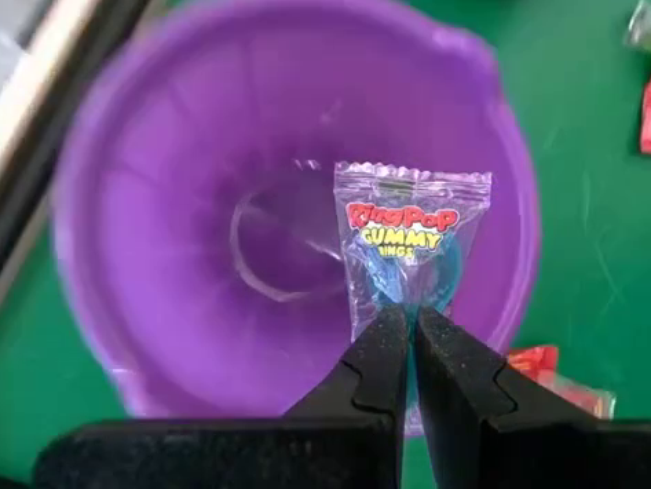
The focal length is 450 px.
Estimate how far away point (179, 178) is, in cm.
20.7
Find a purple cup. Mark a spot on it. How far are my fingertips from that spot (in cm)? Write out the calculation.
Where the fingertips would meet: at (411, 324), depth ≈ 11.0 cm
Purple cup: at (275, 86), depth ≈ 20.0 cm
Forward = object depth − fingertip depth = 20.0 − 11.0 = 9.0 cm
Right of the fingertips ≈ -5.2 cm
Down from the fingertips ≈ -9.1 cm
Straight-line distance = √(forward² + right² + down²) = √(9.0² + (-5.2)² + (-9.1)²) = 13.8 cm
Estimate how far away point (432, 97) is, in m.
0.184
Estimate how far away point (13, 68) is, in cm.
24.9
